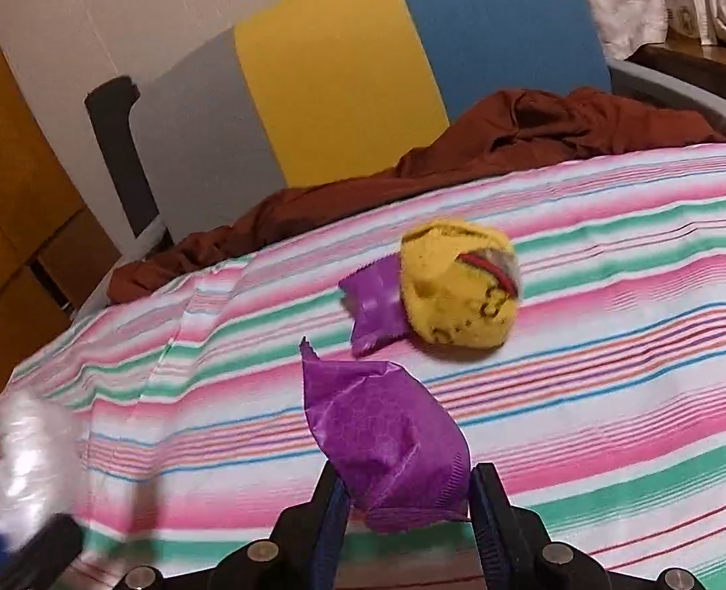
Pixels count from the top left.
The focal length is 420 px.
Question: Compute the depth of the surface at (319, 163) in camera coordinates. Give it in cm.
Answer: The surface at (319, 163) sits about 87.6 centimeters away.

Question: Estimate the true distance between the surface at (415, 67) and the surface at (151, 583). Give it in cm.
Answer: Close to 87.2 centimeters.

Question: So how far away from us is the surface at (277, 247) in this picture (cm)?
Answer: 41.4 centimeters or so.

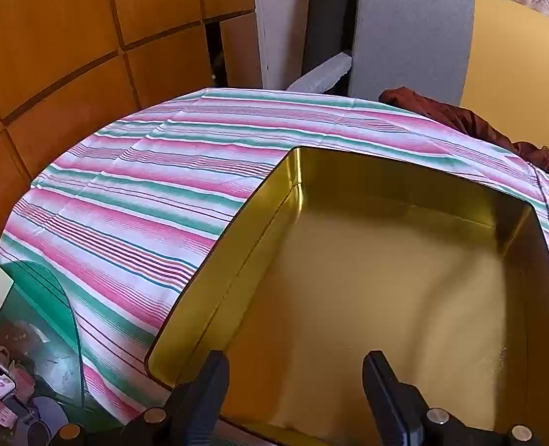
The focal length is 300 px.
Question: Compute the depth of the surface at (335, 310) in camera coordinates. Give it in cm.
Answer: The surface at (335, 310) sits about 22.9 centimeters away.

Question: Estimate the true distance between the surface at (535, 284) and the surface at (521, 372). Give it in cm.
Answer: Close to 7.8 centimeters.

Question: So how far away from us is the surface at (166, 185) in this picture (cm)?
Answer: 38.2 centimeters or so.

